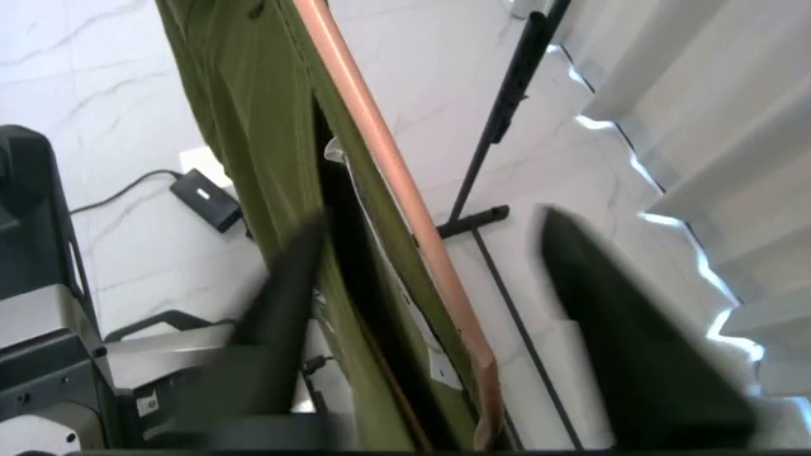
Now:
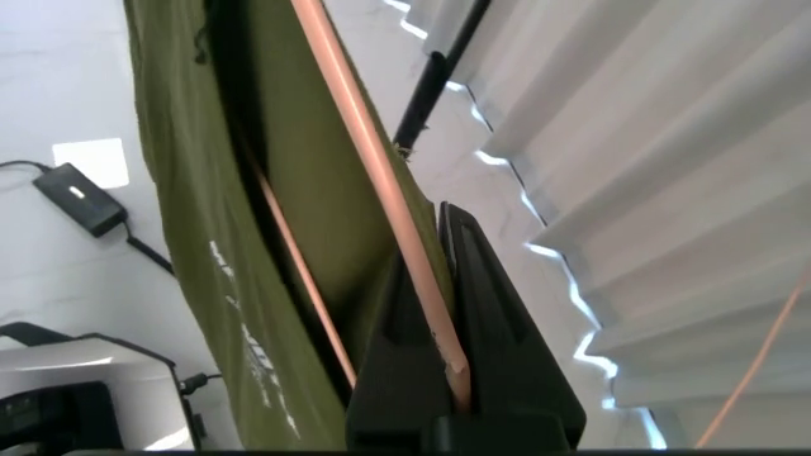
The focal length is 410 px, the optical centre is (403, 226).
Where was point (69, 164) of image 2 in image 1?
[195, 169]
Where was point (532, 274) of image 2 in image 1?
[651, 246]
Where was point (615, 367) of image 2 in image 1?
[760, 350]
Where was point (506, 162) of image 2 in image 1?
[611, 125]
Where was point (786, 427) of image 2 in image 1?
out of view
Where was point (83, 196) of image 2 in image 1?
[208, 197]
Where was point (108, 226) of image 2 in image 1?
[229, 222]
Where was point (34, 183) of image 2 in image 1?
[171, 188]
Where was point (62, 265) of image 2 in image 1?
[197, 259]
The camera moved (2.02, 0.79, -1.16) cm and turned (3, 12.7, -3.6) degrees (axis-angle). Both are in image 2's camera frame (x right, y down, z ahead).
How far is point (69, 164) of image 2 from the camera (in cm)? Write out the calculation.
Same point in image 1: (195, 169)
Lens distortion: small
Corrected for the turn = (195, 169) rotated by (-3, -12.7, 3.6) degrees = (70, 166)
Shift in y = 166 - 164 = 2 px, too small to triangulate
Estimated depth ~ 110.1 cm
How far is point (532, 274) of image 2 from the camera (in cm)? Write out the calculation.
Same point in image 1: (651, 246)
Lens distortion: small
Corrected for the turn = (651, 246) rotated by (-3, -12.7, 3.6) degrees = (539, 276)
Shift in x = 539 - 532 = 7 px, too small to triangulate
Estimated depth ~ 142.2 cm
